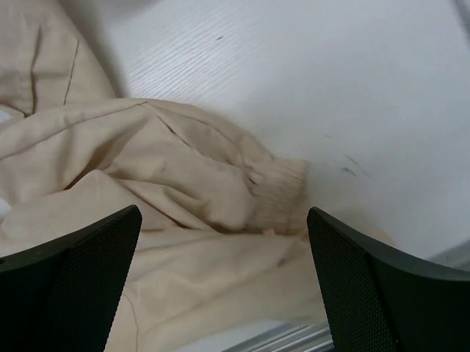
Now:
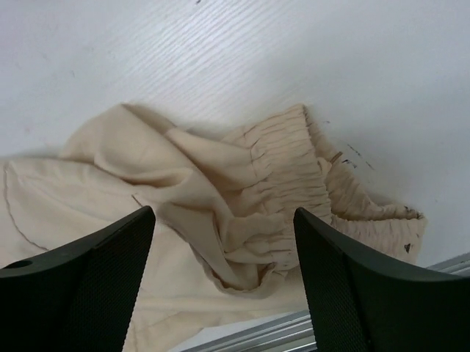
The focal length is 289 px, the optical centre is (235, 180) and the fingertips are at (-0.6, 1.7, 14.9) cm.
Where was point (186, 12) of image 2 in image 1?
[208, 46]
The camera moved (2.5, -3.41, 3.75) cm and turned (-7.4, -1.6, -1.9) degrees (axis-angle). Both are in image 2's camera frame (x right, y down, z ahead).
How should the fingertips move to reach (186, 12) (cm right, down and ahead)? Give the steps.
In image 1: (208, 46)
Lens distortion: small
Without the rotation = (208, 46) rotated by (7.4, 1.6, 1.9) degrees = (220, -3)
Parallax in x = 220 - 186 = 34 px
Pixels from centre = 220 - 235 = -15 px
Depth = (focal length * move right - pixels from centre * move ahead) / parallax = (289 * 2.5 - (-15) * 3.75) / 34 = (722.5 - (-56.25)) / 34 = 778.75 / 34 = 22.9 cm
Right of the camera ~ -3.9 cm
Down from the camera ~ -13.5 cm
Offset = (right, down, depth) - fingertips = (-3.9, -13.5, 22.9) - (-0.6, 1.7, 14.9) = (-3.3, -15.2, 8.0) cm
Between the fingers? no
